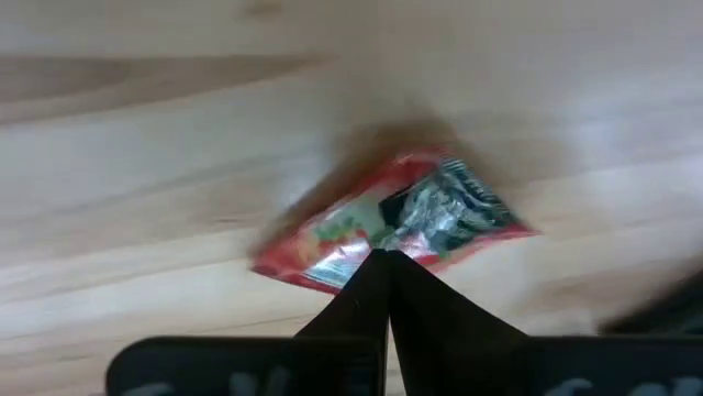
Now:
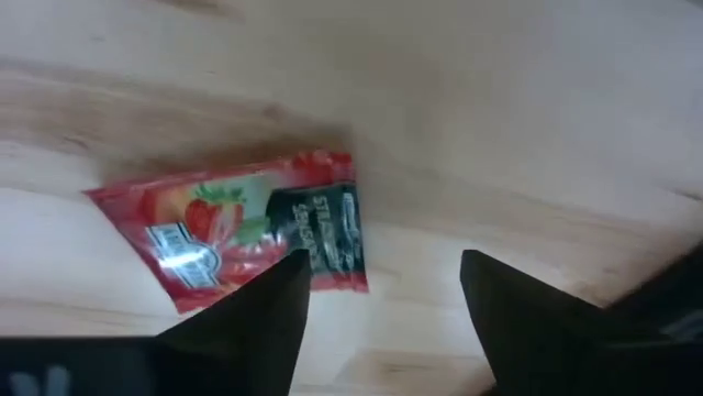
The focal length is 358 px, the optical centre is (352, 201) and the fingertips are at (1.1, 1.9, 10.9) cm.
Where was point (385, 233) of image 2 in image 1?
[533, 191]
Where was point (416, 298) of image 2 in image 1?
[586, 231]
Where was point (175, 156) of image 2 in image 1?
[310, 199]
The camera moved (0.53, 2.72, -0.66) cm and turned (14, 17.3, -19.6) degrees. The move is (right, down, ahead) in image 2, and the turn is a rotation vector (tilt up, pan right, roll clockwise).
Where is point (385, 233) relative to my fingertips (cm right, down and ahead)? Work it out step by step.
Match in image 1: (533, 191)
Lens distortion: small
Corrected for the turn = (533, 191) rotated by (-14, -17.3, 19.6) degrees = (397, 316)
Disparity in y = 316 − 233 = 83 px
Pixels from centre = 316 − 201 = 115 px
Depth = (focal length × move down − pixels from centre × move ahead) ÷ disparity = (358 × 2.72 − 115 × (-0.66)) ÷ 83 = (973.76 − (-75.9)) ÷ 83 = 1049.66 ÷ 83 = 12.6 cm
Right of the camera = (x − centre x) × depth ÷ focal length = (385 − 352) × 12.6 ÷ 358 = 1.2 cm
Down from the camera = (y − centre y) × depth ÷ focal length = (233 − 201) × 12.6 ÷ 358 = 1.1 cm
Offset = (right, down, depth) − fingertips = (1.2, 1.1, 12.6) − (1.1, 1.9, 10.9) = (0.1, -0.8, 1.7) cm
If I closed now, would that point be between the fingertips? no
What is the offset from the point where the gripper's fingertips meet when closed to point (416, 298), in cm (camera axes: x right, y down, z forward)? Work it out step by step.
Match in image 1: (586, 231)
Lens distortion: small
Corrected for the turn = (586, 231) rotated by (-14, -17.3, 19.6) degrees = (430, 368)
Disparity in y = 368 − 298 = 70 px
Pixels from centre = 368 − 201 = 167 px
Depth = (focal length × move down − pixels from centre × move ahead) ÷ disparity = (358 × 2.72 − 167 × (-0.66)) ÷ 70 = (973.76 − (-110.22)) ÷ 70 = 1083.98 ÷ 70 = 15.5 cm
Right of the camera = (x − centre x) × depth ÷ focal length = (416 − 352) × 15.5 ÷ 358 = 2.8 cm
Down from the camera = (y − centre y) × depth ÷ focal length = (298 − 201) × 15.5 ÷ 358 = 4.2 cm
Offset = (right, down, depth) − fingertips = (2.8, 4.2, 15.5) − (1.1, 1.9, 10.9) = (1.7, 2.3, 4.6) cm
If I closed now, would that point be between the fingertips? no
